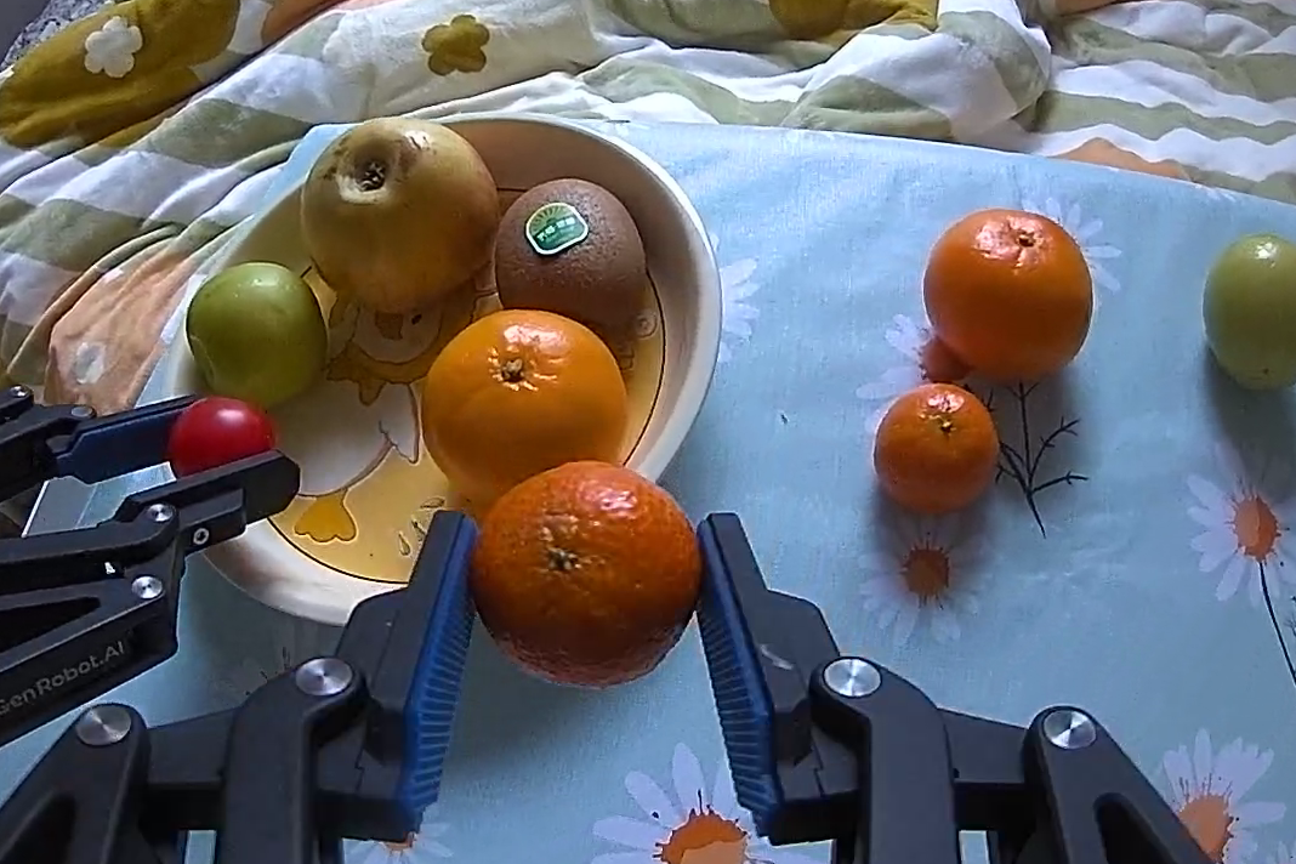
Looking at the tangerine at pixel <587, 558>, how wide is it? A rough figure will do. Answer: Measured across, the tangerine at pixel <587, 558> comes to 3 centimeters.
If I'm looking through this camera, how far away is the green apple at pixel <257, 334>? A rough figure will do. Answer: Along the camera's viewing axis, the green apple at pixel <257, 334> is 23 centimeters out.
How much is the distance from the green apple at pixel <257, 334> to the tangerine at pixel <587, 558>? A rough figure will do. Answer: The distance separating the green apple at pixel <257, 334> and the tangerine at pixel <587, 558> is roughly 17 centimeters.
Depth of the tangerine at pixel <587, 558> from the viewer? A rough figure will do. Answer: The depth of the tangerine at pixel <587, 558> is 10 centimeters.
